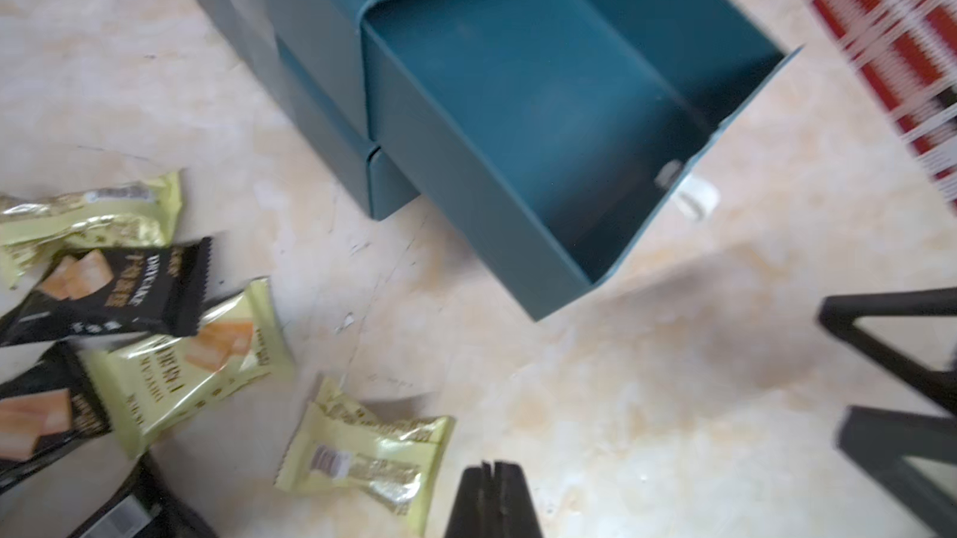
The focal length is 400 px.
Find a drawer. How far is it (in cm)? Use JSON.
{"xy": [572, 64], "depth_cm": 25.2}
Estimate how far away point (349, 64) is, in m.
0.16
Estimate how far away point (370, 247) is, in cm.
26.2
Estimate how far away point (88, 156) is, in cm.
24.1
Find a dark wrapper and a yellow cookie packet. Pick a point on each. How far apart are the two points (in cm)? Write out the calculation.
Dark wrapper: pixel (106, 291), depth ≈ 19.5 cm
Yellow cookie packet: pixel (158, 378), depth ≈ 19.7 cm
Difference across the image ≈ 4.6 cm
Depth difference = 19.7 - 19.5 = 0.2 cm
Straight-line distance = √(difference across the image² + depth difference²) = √(4.6² + 0.2²) = 4.6 cm
